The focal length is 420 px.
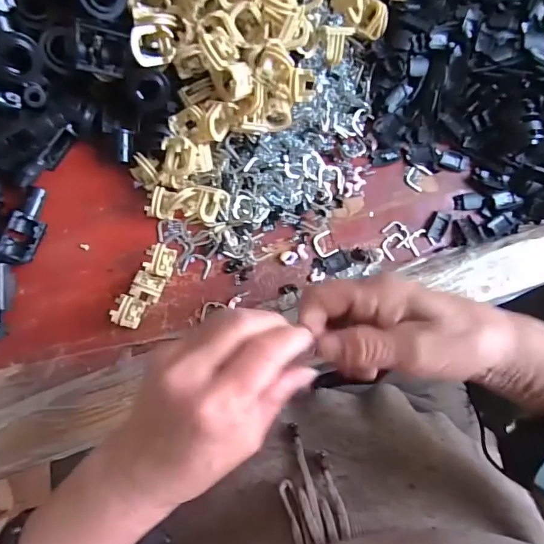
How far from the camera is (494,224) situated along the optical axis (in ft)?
1.129

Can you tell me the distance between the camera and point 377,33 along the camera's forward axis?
0.318 meters

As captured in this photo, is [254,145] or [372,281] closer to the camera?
[372,281]

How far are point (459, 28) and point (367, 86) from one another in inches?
2.97

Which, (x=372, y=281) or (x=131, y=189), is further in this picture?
(x=131, y=189)

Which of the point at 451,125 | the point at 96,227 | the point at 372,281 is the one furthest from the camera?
the point at 451,125

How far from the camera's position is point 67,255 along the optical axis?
0.969 feet

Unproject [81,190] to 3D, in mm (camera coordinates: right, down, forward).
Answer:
(-139, -59, 301)

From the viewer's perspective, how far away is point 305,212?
1.062 ft

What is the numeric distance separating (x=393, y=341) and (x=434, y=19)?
0.246 meters

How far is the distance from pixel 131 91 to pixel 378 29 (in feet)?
0.610

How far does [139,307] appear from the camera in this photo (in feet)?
0.987

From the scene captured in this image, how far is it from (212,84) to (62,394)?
23.3cm

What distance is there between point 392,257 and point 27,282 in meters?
0.271

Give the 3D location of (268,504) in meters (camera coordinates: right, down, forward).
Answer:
(-0.003, 0.162, 0.292)

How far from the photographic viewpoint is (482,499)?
30.7cm

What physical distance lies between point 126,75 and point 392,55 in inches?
7.46

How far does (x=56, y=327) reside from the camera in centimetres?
29.1

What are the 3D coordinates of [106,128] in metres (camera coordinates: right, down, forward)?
(-0.115, -0.100, 0.287)

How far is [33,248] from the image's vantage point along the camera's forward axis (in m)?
0.286

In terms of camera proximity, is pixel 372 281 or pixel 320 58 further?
pixel 320 58

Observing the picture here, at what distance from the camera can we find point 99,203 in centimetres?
30.3

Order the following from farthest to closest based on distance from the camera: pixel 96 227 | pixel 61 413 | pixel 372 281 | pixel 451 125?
pixel 451 125, pixel 96 227, pixel 61 413, pixel 372 281
